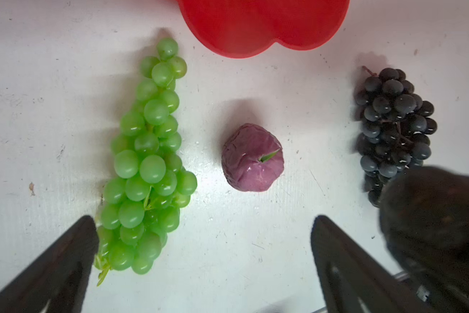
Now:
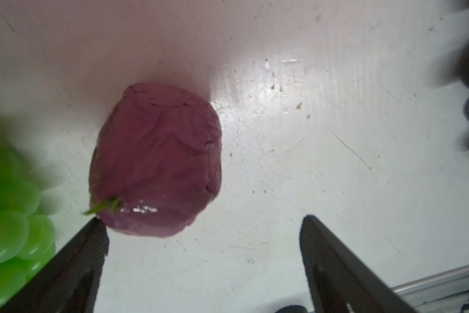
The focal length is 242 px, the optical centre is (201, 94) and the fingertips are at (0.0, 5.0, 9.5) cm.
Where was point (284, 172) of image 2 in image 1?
[287, 189]
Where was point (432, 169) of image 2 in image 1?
[350, 201]
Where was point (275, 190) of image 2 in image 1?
[281, 202]
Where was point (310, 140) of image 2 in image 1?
[300, 172]
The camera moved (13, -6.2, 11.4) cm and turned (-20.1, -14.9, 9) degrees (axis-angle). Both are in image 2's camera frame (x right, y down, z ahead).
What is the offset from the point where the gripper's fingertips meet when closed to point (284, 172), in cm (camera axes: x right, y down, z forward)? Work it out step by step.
In image 1: (287, 189)
Lens distortion: small, but non-square pixels can throw off triangulation
Depth ≈ 15.4 cm
Right of the camera ≈ 5.3 cm
Down from the camera ≈ 4.6 cm
From the fingertips = (right, down, depth) - fingertips = (5.3, 4.6, 15.4) - (0.0, 5.0, 9.5) = (5.3, -0.4, 5.9) cm
Is that point where the fingertips would close? no
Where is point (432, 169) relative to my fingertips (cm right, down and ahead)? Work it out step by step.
In image 1: (350, 201)
Lens distortion: small, but non-square pixels can throw off triangulation
Depth ≈ 16.7 cm
Right of the camera ≈ 15.9 cm
Down from the camera ≈ 4.9 cm
From the fingertips = (right, down, depth) - fingertips = (15.9, 4.9, 16.7) - (0.0, 5.0, 9.5) = (15.9, -0.1, 7.2) cm
Is that point where the fingertips would close? no
